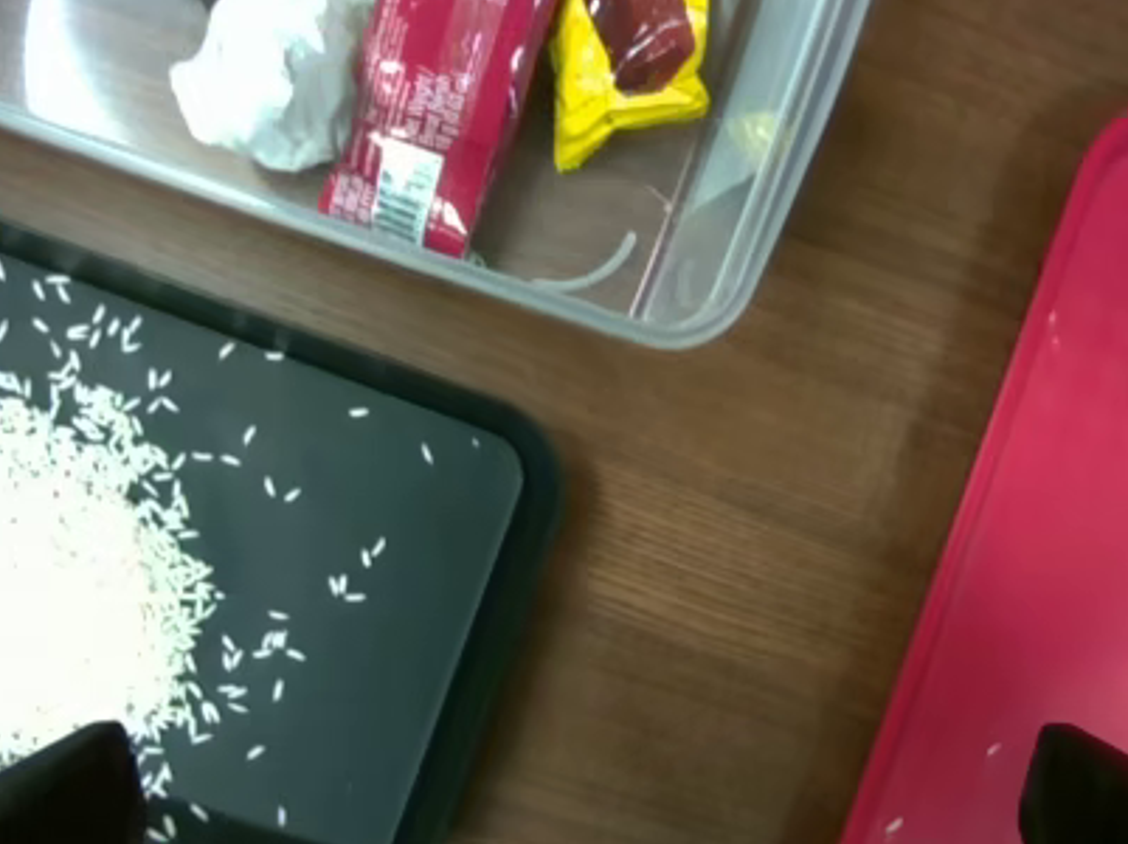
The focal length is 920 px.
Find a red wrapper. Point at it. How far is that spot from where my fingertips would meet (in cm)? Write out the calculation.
Where the fingertips would meet: pixel (581, 770), depth ≈ 9.5 cm
Red wrapper: pixel (465, 7), depth ≈ 25.0 cm
Ahead = object depth - fingertip depth = 25.0 - 9.5 = 15.5 cm
Right of the fingertips ≈ -3.3 cm
Down from the fingertips ≈ -15.5 cm
Total distance = √(ahead² + right² + down²) = √(15.5² + (-3.3)² + (-15.5)²) = 22.2 cm
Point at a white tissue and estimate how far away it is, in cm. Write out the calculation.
Position in the image: (265, 88)
Edge pixels: (210, 28), (353, 59)
Size in pixels = √((353 - 210)² + (59 - 28)²) = 146 px
Physical size ≈ 3.8 cm
Distance from the camera = focal length · physical size / size in pixels = 920 · 3.8 / 146 = 23.9 cm
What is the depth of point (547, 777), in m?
0.31
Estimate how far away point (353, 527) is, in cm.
29.4
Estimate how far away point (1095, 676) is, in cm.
32.6
